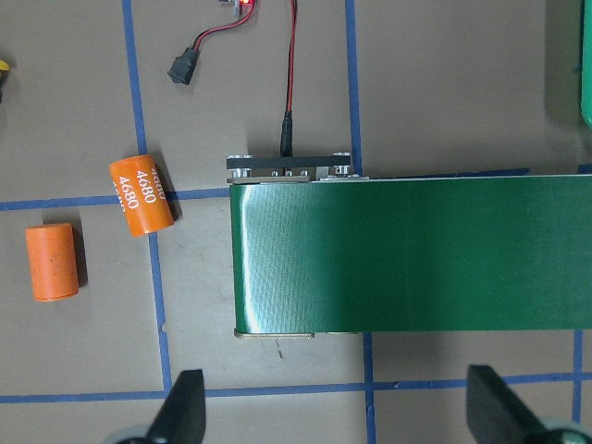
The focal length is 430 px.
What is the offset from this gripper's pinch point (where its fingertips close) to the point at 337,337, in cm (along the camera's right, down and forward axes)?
(3.3, 7.5, 34.1)

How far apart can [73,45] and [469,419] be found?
0.52 metres

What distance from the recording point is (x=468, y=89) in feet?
1.51

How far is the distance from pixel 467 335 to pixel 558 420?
152 millimetres

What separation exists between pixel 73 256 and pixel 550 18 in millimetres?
582

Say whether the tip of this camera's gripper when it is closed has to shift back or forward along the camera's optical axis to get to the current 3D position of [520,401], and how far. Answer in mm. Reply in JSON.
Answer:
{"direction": "back", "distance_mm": 41}

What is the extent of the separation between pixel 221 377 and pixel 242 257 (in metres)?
0.18

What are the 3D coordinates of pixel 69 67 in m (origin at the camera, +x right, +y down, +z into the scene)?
(-0.255, -0.174, 0.476)

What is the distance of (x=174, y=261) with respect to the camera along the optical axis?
1.644 feet

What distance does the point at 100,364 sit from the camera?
0.52 m

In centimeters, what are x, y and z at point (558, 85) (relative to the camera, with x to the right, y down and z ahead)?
(27.7, -14.8, 45.6)

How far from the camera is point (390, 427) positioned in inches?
20.19

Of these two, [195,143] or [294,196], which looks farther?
[195,143]

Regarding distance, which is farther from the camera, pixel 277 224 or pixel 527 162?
pixel 527 162

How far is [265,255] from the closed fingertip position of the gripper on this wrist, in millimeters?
261

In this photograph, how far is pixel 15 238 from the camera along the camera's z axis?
50.9cm

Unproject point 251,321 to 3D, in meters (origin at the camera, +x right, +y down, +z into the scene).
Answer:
(-0.047, 0.097, 0.424)

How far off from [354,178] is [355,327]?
0.15 meters

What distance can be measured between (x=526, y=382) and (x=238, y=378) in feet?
1.11

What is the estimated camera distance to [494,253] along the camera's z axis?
1.336 ft

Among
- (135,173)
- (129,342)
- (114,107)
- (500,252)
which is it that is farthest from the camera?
(129,342)

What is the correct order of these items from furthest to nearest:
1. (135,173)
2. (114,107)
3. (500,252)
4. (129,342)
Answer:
(129,342), (114,107), (135,173), (500,252)

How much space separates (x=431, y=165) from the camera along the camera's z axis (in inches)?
18.63

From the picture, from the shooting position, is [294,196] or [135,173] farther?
[135,173]

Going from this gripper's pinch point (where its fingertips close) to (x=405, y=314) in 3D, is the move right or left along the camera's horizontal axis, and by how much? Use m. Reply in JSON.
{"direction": "right", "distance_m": 0.091}

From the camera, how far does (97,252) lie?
0.51 m

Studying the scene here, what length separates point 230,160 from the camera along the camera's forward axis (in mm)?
411
